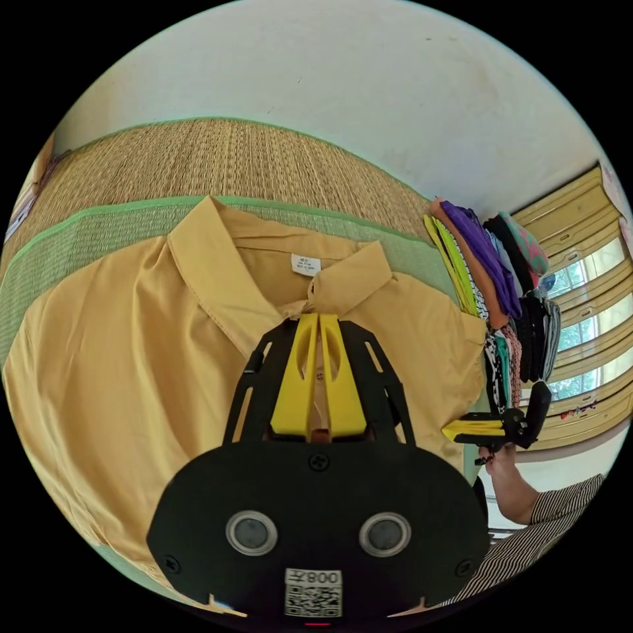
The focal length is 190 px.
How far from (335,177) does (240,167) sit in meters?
0.196

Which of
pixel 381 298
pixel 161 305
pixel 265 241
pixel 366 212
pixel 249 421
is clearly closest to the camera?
pixel 249 421

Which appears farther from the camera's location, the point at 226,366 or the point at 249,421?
the point at 226,366

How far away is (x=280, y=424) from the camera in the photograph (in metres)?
0.062

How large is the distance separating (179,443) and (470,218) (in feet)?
2.877

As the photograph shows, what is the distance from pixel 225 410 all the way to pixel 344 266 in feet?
0.643

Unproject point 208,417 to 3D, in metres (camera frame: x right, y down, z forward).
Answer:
(-0.095, 0.082, 0.132)

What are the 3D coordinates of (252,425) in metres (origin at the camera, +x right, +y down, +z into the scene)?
(-0.025, 0.039, 0.061)

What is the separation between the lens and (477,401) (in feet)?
1.327

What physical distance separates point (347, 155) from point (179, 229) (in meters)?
0.478

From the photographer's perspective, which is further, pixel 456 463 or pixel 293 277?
pixel 456 463

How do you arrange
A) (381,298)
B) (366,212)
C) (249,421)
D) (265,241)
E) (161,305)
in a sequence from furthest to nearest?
1. (366,212)
2. (381,298)
3. (265,241)
4. (161,305)
5. (249,421)

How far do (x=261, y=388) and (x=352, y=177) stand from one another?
465 mm

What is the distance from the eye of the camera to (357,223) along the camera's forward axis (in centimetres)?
30.0

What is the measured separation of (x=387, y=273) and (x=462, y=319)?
32.8cm

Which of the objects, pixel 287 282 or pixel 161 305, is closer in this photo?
pixel 161 305

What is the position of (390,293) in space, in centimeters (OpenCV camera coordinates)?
(11.4, -4.6, 27.9)

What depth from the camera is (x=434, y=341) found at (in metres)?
0.318

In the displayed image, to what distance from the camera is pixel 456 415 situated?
0.312 metres

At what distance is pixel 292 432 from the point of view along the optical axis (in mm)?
61

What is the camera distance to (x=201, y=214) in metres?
0.142

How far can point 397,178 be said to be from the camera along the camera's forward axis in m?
0.502

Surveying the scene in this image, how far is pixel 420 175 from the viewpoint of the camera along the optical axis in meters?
0.490
